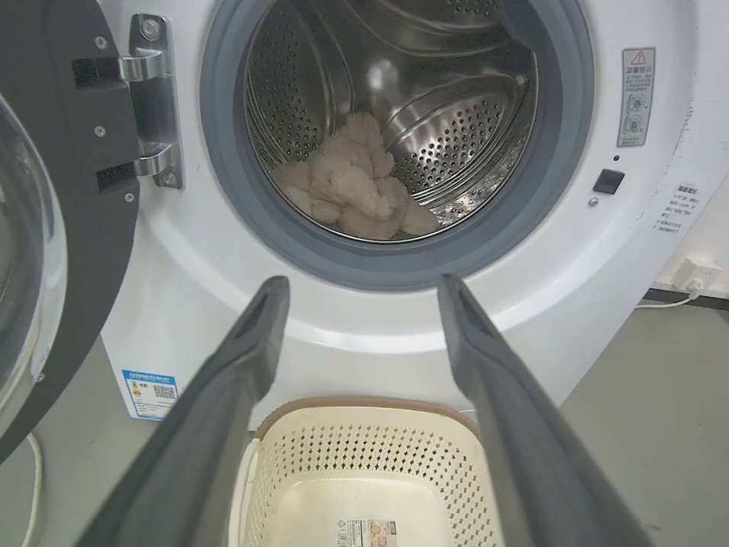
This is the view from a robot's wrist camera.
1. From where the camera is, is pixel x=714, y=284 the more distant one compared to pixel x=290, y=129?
Yes
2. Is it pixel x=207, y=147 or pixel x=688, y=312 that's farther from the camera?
pixel x=688, y=312
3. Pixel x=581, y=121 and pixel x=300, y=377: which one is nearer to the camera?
pixel x=581, y=121
